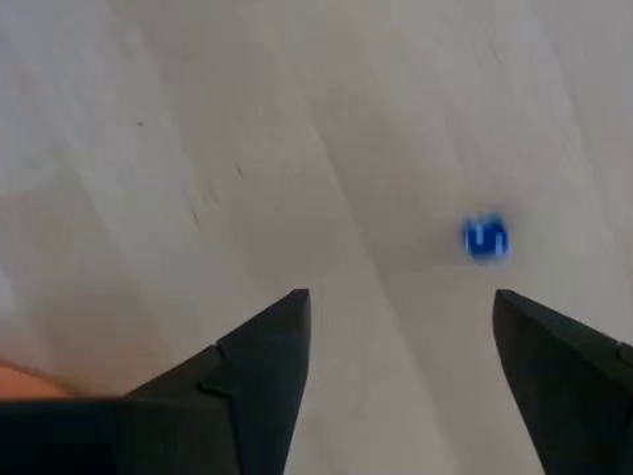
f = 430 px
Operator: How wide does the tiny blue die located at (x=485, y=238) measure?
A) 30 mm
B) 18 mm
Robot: B
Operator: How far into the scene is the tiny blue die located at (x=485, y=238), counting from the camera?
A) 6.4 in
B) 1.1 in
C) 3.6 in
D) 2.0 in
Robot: A
